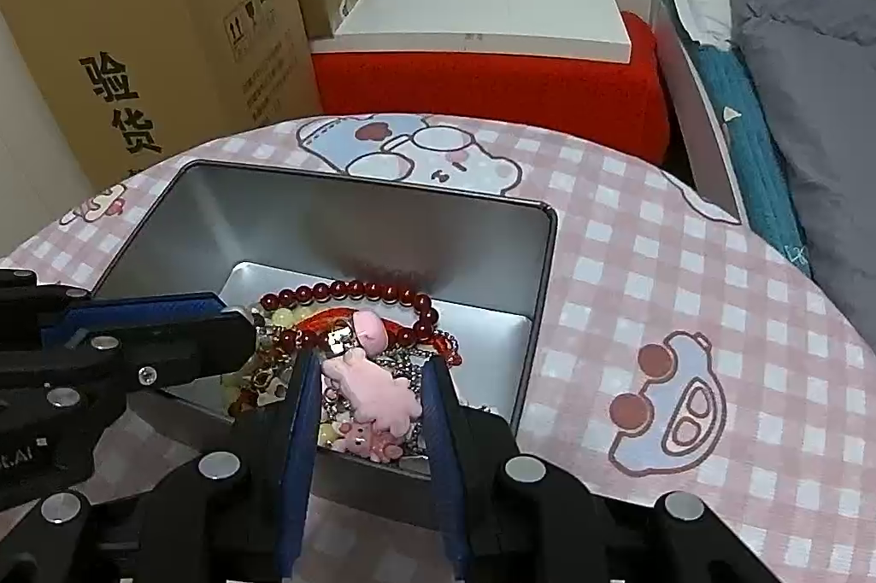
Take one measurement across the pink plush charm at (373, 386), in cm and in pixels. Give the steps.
Real span ≈ 1.7 cm
Edges: (354, 414), (385, 369)
Span in pixels = √((385 − 354)² + (414 − 369)²) = 55 px
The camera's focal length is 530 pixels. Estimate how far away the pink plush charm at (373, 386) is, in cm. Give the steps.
Depth = focal length × real span ÷ span in pixels = 530 × 1.7 ÷ 55 = 16.4 cm
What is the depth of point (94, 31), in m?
0.717
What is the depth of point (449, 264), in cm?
19.6
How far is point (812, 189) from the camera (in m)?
0.500
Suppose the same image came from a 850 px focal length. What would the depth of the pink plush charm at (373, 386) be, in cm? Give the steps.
Depth = focal length × real span ÷ span in pixels = 850 × 1.7 ÷ 55 = 26.3 cm
